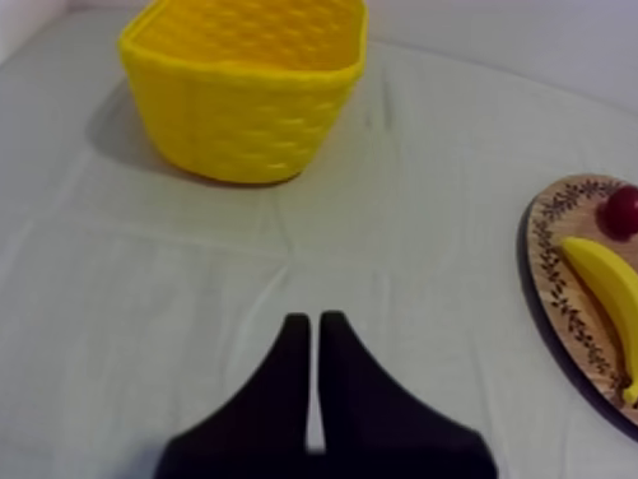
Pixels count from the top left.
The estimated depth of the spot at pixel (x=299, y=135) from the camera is 0.383 metres.
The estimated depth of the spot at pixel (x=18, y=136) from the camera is 0.434 metres.
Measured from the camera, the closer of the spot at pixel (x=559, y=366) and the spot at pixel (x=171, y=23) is the spot at pixel (x=559, y=366).
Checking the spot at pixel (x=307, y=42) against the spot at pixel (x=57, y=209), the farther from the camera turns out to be the spot at pixel (x=307, y=42).
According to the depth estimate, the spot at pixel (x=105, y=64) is 0.541 metres from the camera.
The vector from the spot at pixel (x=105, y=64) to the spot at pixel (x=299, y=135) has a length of 0.325 metres.
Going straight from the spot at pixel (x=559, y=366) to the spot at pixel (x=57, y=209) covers 0.428 metres.
